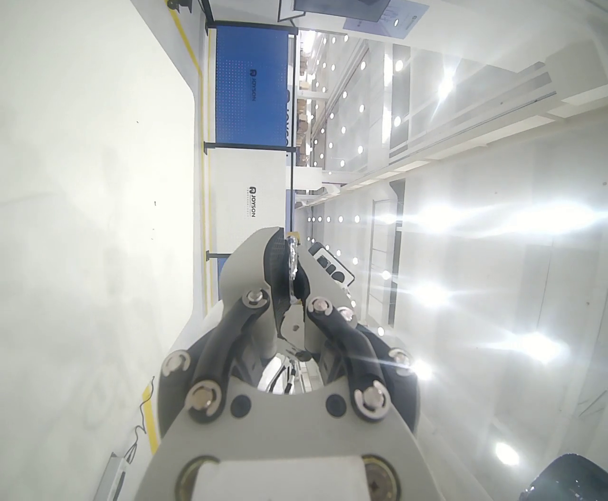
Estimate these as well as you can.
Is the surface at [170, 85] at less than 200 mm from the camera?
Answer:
no
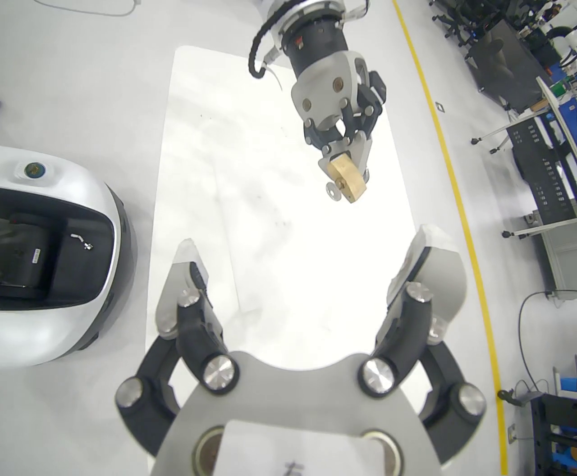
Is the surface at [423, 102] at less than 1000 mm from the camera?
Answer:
no
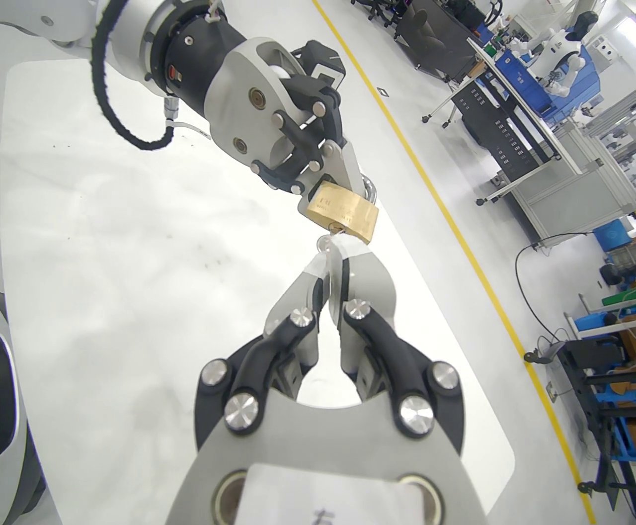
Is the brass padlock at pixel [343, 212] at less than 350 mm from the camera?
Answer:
yes
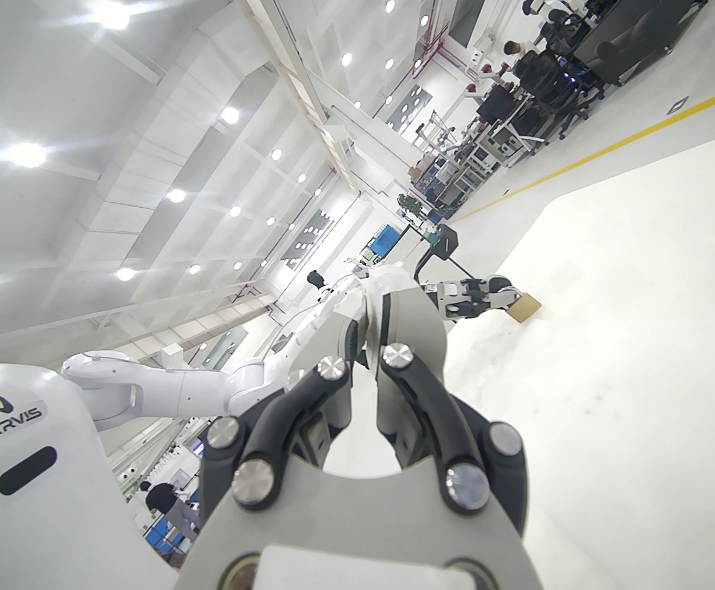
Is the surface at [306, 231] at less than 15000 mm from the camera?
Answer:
yes
